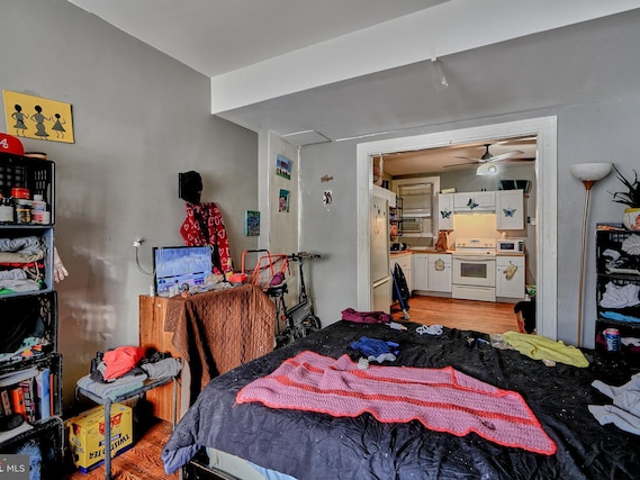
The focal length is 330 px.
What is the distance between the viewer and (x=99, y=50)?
2206 mm

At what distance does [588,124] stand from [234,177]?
10.4 ft

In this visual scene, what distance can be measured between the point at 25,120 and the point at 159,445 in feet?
6.80

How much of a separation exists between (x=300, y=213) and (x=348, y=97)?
5.51ft

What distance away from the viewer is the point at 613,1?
1.71 metres

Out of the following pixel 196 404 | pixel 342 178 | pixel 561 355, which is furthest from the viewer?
pixel 342 178

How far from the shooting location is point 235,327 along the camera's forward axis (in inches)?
102

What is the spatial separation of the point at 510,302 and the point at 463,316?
1441mm

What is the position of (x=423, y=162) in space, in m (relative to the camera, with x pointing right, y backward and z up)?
(1.81, -5.93, 1.37)

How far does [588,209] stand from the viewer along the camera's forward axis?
2.80m

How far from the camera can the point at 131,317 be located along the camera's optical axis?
238cm

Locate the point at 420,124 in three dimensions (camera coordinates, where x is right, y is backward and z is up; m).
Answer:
(1.00, -3.39, 1.17)

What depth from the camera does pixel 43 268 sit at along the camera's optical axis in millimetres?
1682

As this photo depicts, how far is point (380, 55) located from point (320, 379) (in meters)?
2.08

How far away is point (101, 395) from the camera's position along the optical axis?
1717mm

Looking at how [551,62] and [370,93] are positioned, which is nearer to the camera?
[551,62]

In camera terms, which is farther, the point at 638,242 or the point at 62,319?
the point at 638,242

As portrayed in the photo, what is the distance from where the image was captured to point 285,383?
148cm

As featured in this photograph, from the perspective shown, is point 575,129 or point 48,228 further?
point 575,129

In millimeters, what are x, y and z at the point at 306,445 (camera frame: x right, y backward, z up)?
(-51, -1209, -747)

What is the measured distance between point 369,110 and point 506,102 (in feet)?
3.73

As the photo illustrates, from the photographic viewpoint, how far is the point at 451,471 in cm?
102

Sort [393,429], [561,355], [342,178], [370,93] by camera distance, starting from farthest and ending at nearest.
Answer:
1. [342,178]
2. [370,93]
3. [561,355]
4. [393,429]
